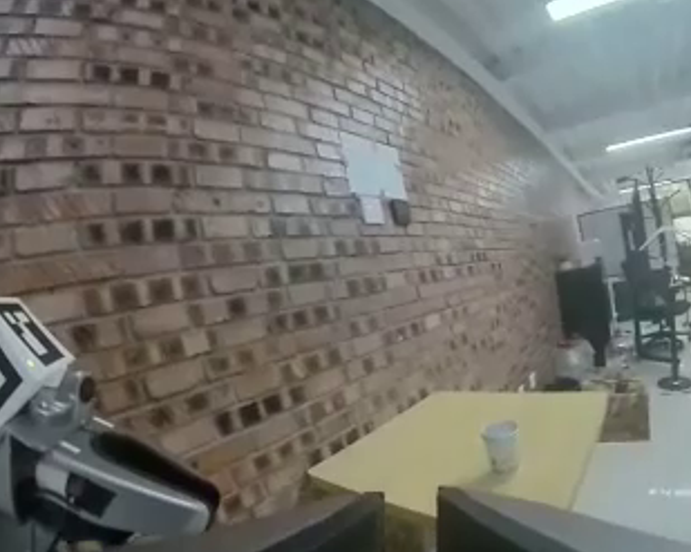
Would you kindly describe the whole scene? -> A long brick wall with pale papers fixed to it runs along the left and into the distance, and a yellow table with a cup on it stands next to it. Dark gripper fingers show at the bottom edge, and a grey and black mechanical device with a black-and-white patterned marker is at the lower left. On the right, the room continues with a shiny pale floor, dark furniture and stands, and bright ceiling lights.
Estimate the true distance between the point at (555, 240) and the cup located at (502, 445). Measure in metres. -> approximately 2.93 meters
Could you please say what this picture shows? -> It shows a robot's-eye view of an indoor room, with a small cup on a yellow tabletop beside a brick wall.
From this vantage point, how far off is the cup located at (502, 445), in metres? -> approximately 0.51 meters
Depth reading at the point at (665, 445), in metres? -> approximately 1.17 meters
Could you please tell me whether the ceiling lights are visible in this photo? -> Yes, they are visible.
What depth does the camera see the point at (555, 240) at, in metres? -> approximately 2.81 meters
